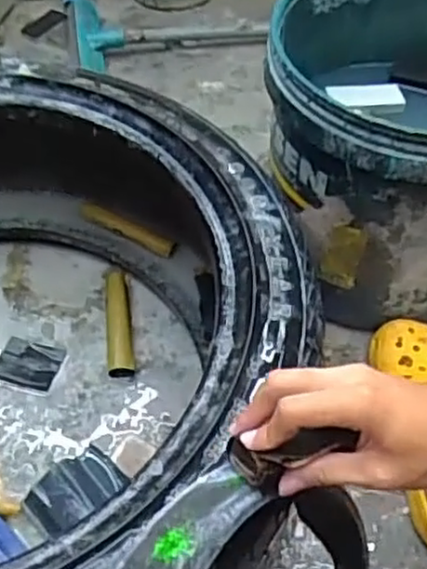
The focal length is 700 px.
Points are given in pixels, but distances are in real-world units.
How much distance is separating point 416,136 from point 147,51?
723mm

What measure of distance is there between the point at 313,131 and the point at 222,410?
11.20 inches

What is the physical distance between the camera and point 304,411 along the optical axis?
391mm

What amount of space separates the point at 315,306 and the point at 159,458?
0.614 ft

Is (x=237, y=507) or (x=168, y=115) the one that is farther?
(x=168, y=115)

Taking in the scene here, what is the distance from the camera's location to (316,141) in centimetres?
65.0

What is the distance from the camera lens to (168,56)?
121.2 cm

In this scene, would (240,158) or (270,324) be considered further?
(240,158)

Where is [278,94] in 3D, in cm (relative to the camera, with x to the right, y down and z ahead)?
(6.0, -18.0, 67.0)

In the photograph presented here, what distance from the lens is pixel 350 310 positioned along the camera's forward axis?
83.0 cm

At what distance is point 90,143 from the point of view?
0.766 metres

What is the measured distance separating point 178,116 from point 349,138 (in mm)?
186

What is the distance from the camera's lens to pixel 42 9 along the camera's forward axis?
1263mm

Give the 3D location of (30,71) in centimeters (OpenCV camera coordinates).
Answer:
(-20.2, -23.4, 75.5)

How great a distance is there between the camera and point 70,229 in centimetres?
89.9

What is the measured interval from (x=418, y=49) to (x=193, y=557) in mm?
686

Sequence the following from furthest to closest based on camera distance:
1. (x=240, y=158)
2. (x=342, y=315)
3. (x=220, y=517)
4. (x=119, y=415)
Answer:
(x=342, y=315) → (x=119, y=415) → (x=240, y=158) → (x=220, y=517)

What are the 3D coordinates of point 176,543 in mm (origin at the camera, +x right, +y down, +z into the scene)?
(-21, 146, 390)

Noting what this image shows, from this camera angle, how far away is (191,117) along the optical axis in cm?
72.1

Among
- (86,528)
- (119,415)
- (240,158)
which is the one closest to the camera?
(86,528)

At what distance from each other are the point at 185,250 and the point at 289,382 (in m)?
0.481

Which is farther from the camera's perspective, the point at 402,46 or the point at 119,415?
the point at 402,46

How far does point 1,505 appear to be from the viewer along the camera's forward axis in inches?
27.02
